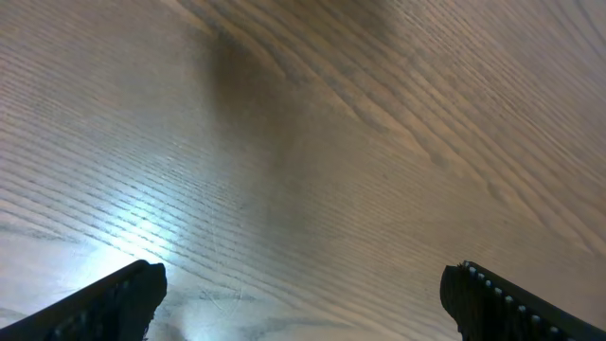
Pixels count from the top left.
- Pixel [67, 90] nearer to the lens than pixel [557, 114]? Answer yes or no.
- Yes.
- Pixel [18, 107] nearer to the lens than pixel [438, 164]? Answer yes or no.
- Yes.
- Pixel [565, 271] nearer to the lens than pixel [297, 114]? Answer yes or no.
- No.
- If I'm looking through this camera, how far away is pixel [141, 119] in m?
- About 0.227 m.
